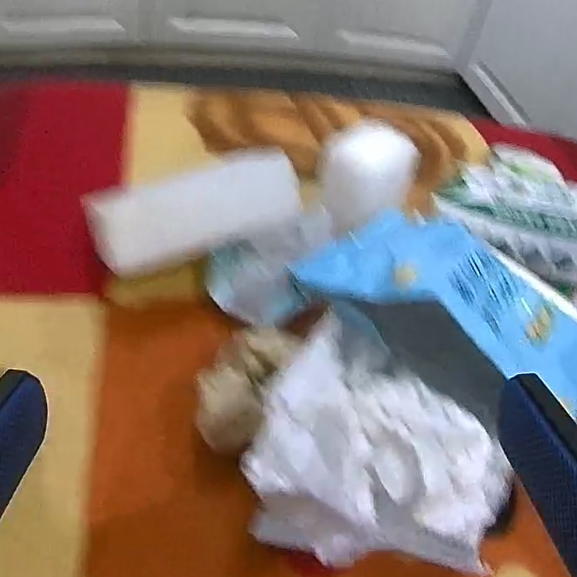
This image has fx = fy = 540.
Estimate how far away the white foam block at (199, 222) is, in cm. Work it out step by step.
Physical size ~ 3.4 cm
Edge pixels: (185, 173), (208, 252)
Size in pixels = sqrt((208 - 185)**2 + (252 - 173)**2) = 82 px
Distance from the camera = focal length * physical size / size in pixels = 540 * 3.4 / 82 = 22.4 cm
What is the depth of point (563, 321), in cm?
19.9
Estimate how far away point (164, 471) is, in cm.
18.9
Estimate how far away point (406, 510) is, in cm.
15.0
